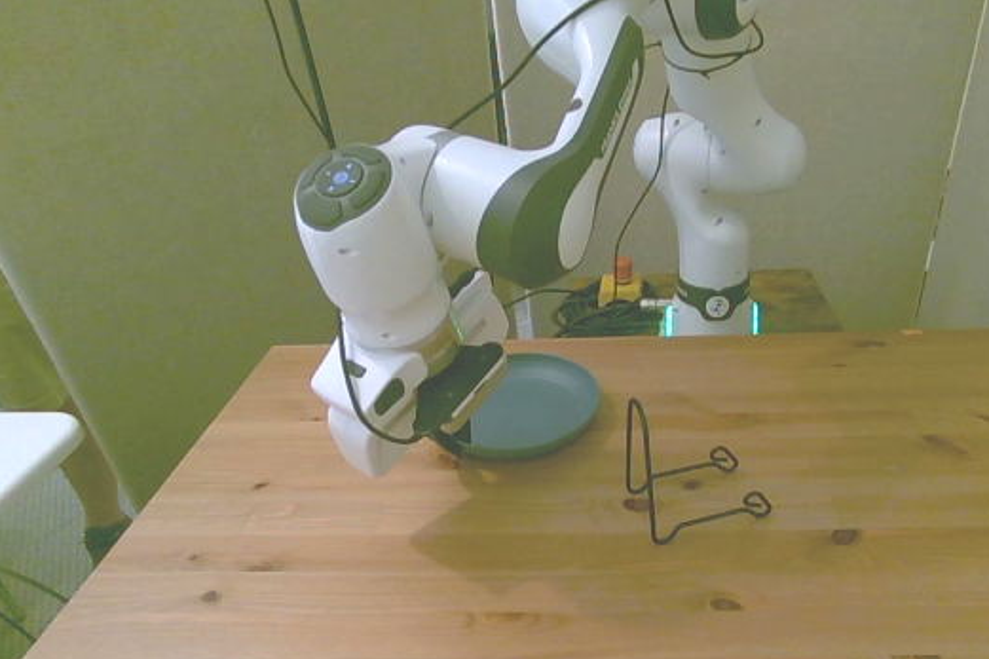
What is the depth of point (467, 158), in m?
0.55
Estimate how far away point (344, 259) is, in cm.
50.6
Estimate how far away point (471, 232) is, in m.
0.55
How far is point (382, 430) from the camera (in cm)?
63.3
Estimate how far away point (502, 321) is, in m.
0.72
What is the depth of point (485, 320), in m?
0.70
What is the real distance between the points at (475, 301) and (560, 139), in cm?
17.3
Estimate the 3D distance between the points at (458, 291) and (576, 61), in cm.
22.0
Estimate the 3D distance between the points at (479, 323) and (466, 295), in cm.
3.4
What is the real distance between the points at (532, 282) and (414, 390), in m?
0.16
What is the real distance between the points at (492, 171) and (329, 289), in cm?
14.6
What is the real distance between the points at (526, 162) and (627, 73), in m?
0.13
